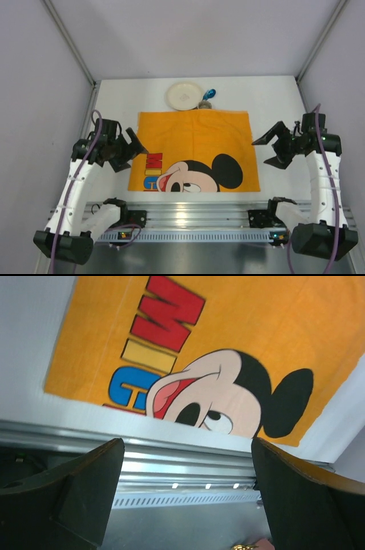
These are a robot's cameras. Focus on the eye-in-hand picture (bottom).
Seen from the camera, the rail near (188, 464) lies at a depth of 437 millimetres.
Measured point to point, the placemat near (240, 327) and the dinner table near (23, 344) are 267 millimetres apart.
In the depth comparison of the dinner table near (23, 344) and the point at (99, 403), the closer one is the dinner table near (23, 344).
The vector from the rail near (188, 464) to the point at (99, 403) has a length of 219 millimetres.
The depth gap between the point at (86, 397) and the farther point at (313, 304) is 70 millimetres.
As the crow flies, the point at (86, 397) to the point at (48, 424) is 59 millimetres.
The point at (313, 317) and the point at (339, 402) are 284 millimetres apart.
